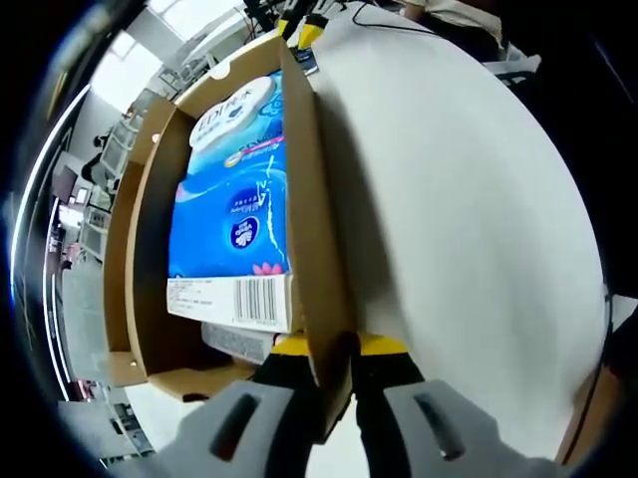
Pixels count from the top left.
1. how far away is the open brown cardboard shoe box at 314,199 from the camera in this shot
0.125 meters
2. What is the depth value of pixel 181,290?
0.115 meters
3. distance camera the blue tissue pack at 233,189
0.123 meters
